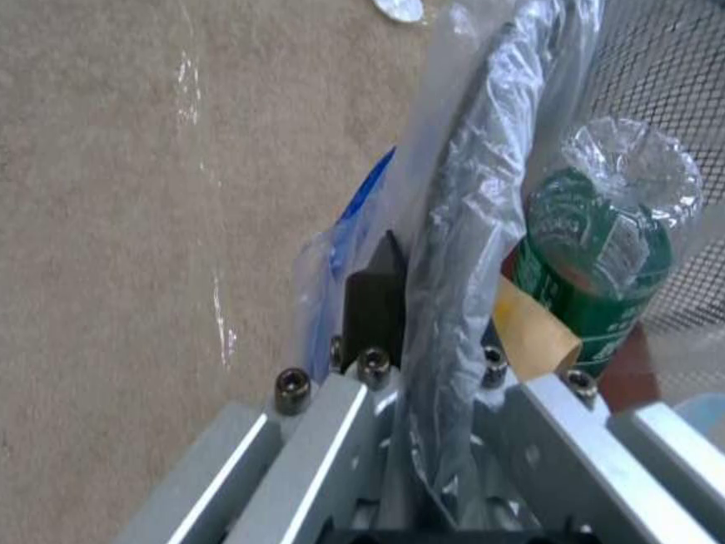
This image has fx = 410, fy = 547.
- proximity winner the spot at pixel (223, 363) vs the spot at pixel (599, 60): The spot at pixel (599, 60).
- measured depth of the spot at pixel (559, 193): 14.6 cm.
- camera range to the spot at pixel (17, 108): 39.5 cm.
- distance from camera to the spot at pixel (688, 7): 12.5 cm.
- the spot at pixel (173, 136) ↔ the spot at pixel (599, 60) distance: 44.0 cm.
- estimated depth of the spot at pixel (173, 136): 46.0 cm.
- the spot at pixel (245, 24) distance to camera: 53.5 cm.
